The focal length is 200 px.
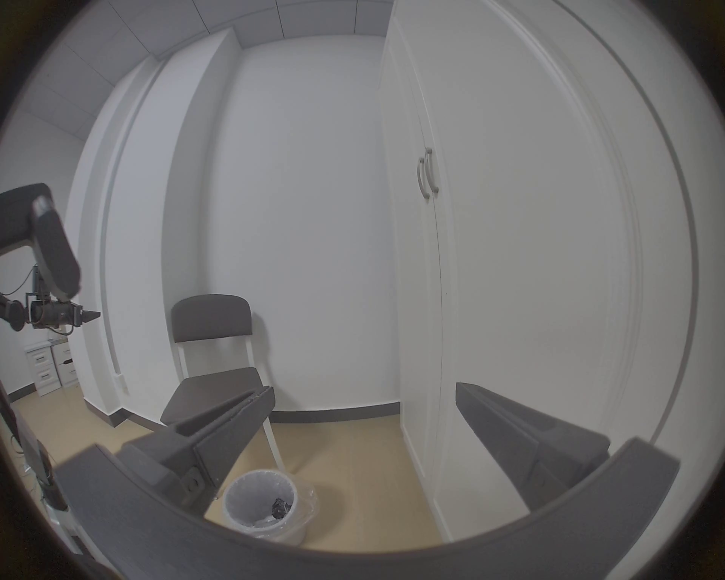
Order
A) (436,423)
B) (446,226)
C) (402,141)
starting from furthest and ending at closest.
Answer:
(402,141), (436,423), (446,226)

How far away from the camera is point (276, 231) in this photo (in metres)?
0.944

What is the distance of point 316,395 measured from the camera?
1.017 m

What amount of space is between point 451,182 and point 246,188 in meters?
1.065

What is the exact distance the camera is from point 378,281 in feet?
3.302

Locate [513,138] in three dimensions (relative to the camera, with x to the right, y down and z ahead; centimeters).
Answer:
(18.4, -18.5, 16.2)

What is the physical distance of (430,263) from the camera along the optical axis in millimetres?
457

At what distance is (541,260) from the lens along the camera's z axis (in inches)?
6.56

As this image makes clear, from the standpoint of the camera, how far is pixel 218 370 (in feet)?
3.099

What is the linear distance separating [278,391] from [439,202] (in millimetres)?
1141

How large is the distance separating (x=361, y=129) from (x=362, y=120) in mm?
74

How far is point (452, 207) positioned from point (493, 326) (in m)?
0.223

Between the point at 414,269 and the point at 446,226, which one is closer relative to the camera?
the point at 446,226

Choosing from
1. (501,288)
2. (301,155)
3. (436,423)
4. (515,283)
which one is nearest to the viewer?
(515,283)

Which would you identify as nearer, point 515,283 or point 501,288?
point 515,283

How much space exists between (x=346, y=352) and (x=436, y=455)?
2.213ft

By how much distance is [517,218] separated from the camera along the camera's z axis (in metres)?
0.192

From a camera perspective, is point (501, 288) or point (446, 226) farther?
point (446, 226)

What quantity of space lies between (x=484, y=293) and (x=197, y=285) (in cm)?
127.7

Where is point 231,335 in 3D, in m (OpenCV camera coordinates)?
(-0.626, 0.212, 0.813)

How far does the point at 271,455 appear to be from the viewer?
735 mm

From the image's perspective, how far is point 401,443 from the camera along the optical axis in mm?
828

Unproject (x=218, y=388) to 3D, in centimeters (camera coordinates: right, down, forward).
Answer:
(-57.6, 38.8, 61.7)
